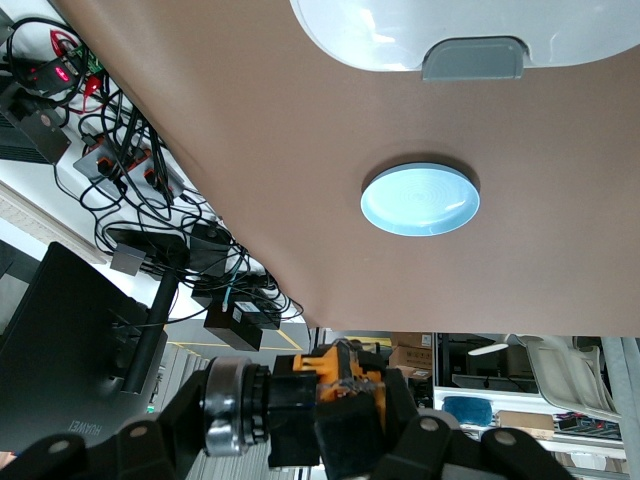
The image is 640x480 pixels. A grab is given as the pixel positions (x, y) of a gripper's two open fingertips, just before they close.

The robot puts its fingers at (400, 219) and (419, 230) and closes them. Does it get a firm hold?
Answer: No

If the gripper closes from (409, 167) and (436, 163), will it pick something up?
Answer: No

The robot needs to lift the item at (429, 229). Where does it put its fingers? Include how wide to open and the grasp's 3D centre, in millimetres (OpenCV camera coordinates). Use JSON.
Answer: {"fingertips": [[456, 196], [485, 195]], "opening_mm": 45, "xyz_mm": [238, -72, 617]}

